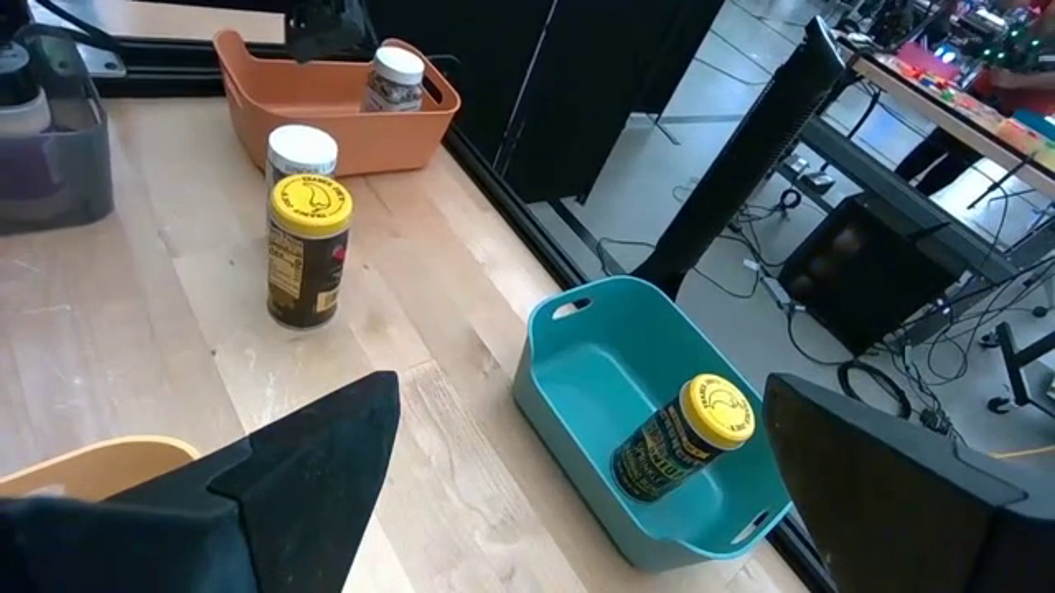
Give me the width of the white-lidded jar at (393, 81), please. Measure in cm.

About 5.2 centimeters across.

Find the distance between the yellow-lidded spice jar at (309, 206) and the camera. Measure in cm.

The yellow-lidded spice jar at (309, 206) sits about 33.0 centimeters away.

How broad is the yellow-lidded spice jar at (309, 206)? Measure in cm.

Approximately 4.8 centimeters.

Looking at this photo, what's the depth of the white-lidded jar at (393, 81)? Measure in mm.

491 millimeters.

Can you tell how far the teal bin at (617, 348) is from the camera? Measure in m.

0.474 meters from the camera.

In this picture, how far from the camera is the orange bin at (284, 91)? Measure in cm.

54.0 centimeters, roughly.

